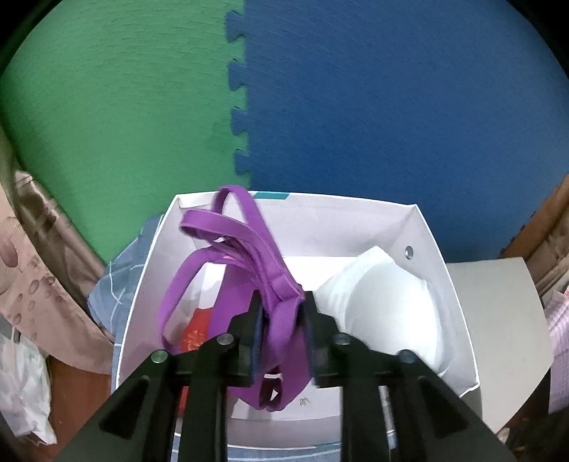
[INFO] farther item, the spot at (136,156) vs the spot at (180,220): spot at (136,156)
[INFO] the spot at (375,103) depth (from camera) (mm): 252
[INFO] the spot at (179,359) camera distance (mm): 69
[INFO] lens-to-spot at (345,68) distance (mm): 214
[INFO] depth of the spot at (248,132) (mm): 306
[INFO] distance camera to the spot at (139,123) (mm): 266
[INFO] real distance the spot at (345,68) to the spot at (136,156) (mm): 372
